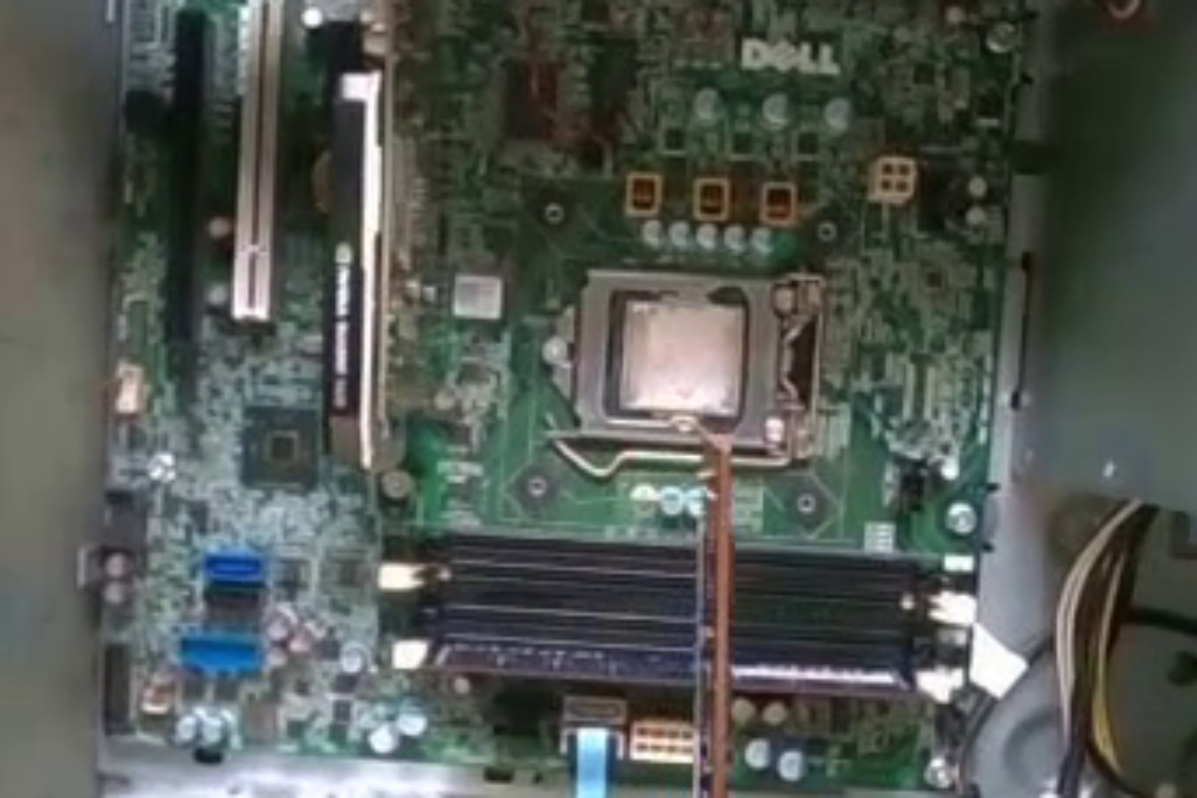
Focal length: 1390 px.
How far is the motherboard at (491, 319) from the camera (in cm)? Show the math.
Real size: about 24.2 cm
Edge pixels: (118, 294), (995, 353)
Size in pixels = sqrt((995 - 118)^2 + (353 - 294)^2) = 879 px
Distance = focal length * real size / size in pixels = 1390 * 24.2 / 879 = 38.3 cm
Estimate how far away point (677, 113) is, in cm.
37.7
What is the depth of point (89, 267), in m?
0.366
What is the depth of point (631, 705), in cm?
38.3
